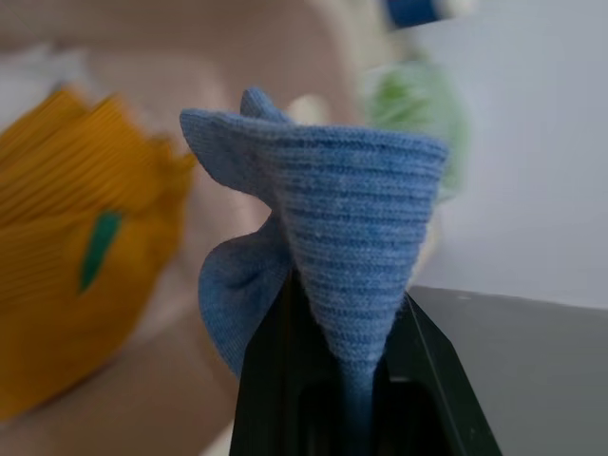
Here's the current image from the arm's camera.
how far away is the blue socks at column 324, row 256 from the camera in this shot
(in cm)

5.6

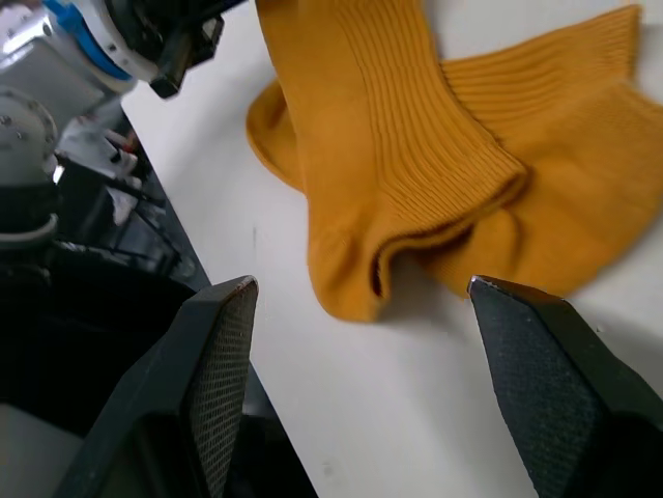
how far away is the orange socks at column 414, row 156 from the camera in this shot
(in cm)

16.0

